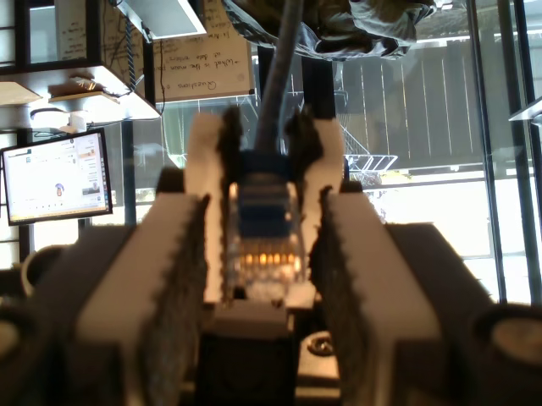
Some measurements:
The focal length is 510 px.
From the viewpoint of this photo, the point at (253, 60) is 235.8 cm away.
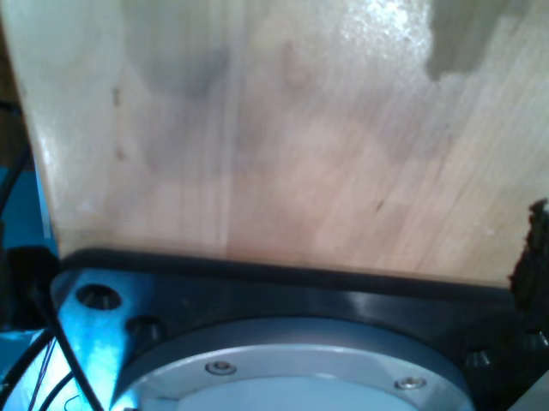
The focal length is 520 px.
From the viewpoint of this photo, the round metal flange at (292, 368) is 14.3 cm away.
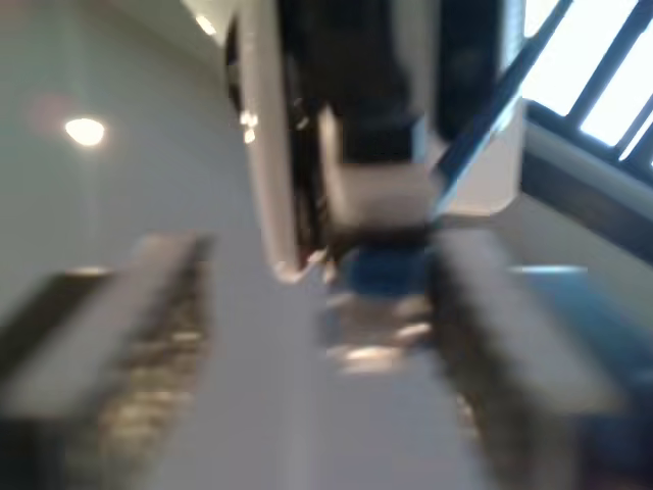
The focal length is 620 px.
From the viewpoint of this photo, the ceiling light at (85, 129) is 195.9 cm away.
